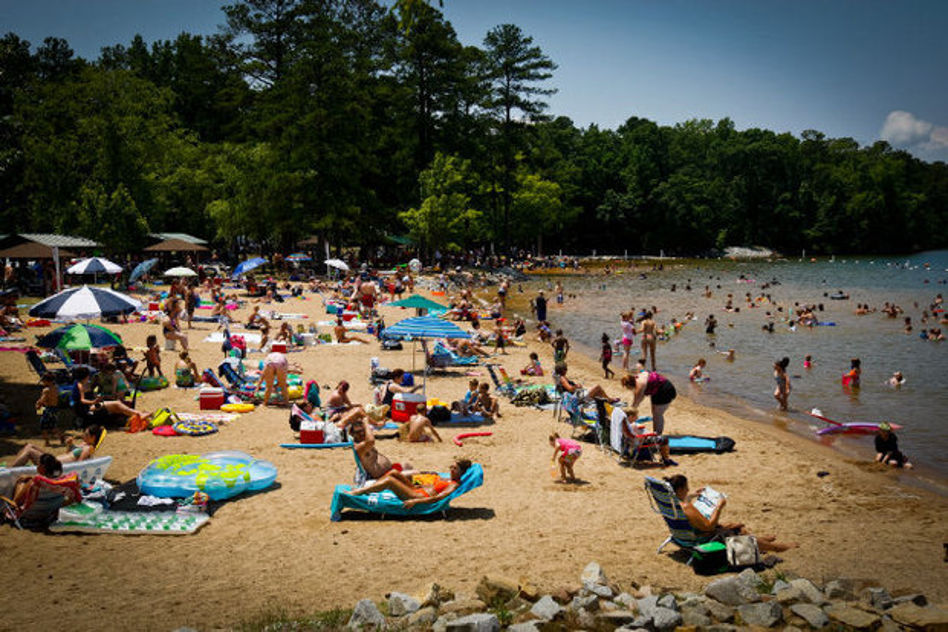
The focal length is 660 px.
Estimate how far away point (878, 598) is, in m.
6.121
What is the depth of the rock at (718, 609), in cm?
595.3
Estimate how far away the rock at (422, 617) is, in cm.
571.9
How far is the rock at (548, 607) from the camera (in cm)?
580.5
